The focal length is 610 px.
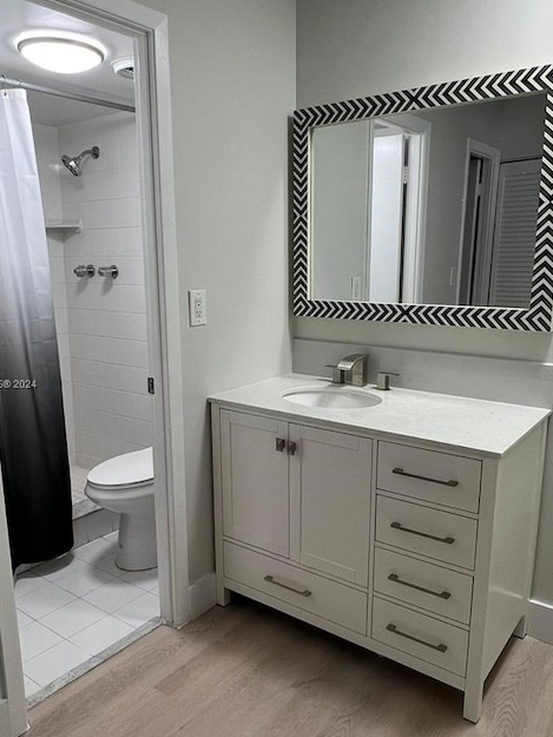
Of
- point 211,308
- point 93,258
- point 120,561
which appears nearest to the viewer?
point 211,308

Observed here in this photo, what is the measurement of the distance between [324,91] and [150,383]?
128 centimetres

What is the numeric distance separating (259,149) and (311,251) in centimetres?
43

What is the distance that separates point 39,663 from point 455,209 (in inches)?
80.7

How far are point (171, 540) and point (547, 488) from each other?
4.22 feet

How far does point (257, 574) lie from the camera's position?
85.9 inches

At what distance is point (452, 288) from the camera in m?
2.10

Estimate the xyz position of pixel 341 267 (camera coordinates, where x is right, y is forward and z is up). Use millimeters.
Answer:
(248, 2376, 388)

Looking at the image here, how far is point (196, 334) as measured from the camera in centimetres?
210

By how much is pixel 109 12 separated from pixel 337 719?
2.10 meters

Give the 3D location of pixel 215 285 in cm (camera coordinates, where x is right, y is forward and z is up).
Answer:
(-22, 215, 29)

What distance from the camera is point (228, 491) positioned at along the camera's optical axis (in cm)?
221

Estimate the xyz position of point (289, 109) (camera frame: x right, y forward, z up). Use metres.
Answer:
(0.05, 2.39, 1.00)

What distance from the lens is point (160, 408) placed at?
80.0 inches

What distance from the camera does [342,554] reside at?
194cm

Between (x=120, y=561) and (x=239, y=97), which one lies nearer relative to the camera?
(x=239, y=97)

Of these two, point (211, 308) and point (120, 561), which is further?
point (120, 561)

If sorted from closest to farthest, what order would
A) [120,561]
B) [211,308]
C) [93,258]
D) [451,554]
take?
[451,554], [211,308], [120,561], [93,258]

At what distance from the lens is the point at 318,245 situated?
2.43 m

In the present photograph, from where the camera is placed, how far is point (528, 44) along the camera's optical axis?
6.25 ft

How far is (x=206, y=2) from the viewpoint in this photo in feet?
6.52

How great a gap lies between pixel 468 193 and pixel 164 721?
1887 mm

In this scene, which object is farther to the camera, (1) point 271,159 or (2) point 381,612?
(1) point 271,159
